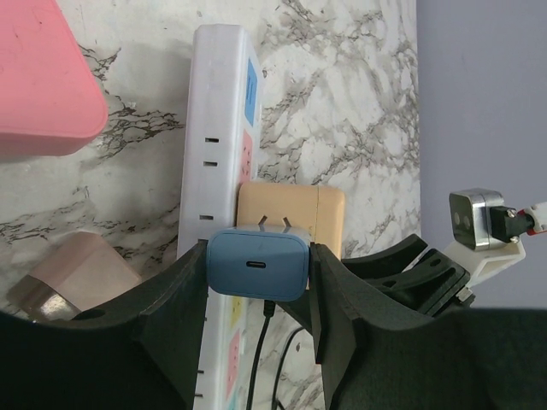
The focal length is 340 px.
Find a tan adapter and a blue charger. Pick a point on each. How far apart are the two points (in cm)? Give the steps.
Tan adapter: at (312, 208), depth ~ 17.7 cm
Blue charger: at (259, 262), depth ~ 13.8 cm
Gap across the image ~ 3.4 cm
Depth gap = 17.7 - 13.8 = 3.9 cm
Distance = sqrt(gap across the image**2 + depth gap**2) = sqrt(3.4**2 + 3.9**2) = 5.2 cm
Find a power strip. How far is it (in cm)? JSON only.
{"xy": [226, 81], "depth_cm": 17.6}
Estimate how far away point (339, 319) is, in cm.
8.1
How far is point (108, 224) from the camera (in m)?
0.194
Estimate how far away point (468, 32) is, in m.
0.590
